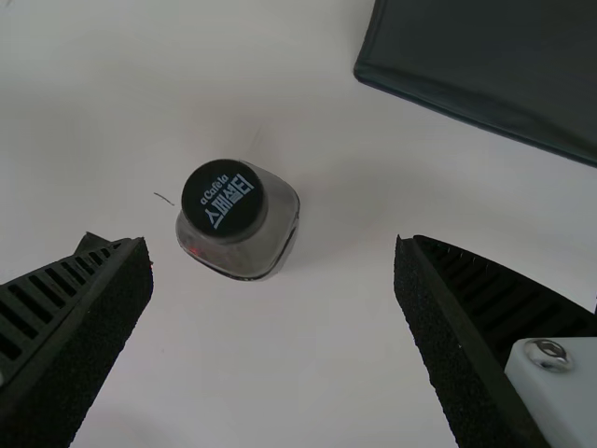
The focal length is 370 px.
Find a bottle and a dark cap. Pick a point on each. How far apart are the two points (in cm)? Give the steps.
Bottle: at (237, 221), depth ≈ 16.9 cm
Dark cap: at (225, 207), depth ≈ 16.9 cm
Offset across the image ≈ 0.9 cm
Depth offset = 16.9 - 16.9 = 0.0 cm
Total distance = √(offset across the image² + depth offset²) = √(0.9² + 0.0²) = 0.9 cm
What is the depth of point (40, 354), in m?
0.067
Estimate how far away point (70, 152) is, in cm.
34.1
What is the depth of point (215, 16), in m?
0.370
